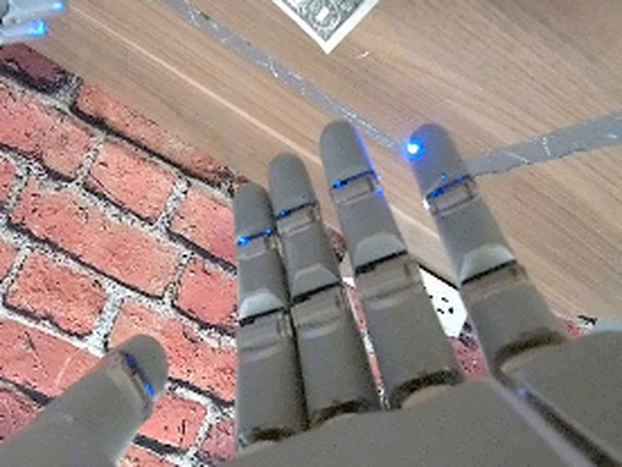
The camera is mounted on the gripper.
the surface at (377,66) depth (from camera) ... 269 mm
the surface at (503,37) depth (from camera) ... 217 mm
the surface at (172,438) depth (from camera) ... 519 mm
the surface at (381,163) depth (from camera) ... 372 mm
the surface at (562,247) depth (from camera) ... 363 mm
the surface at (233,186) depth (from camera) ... 573 mm
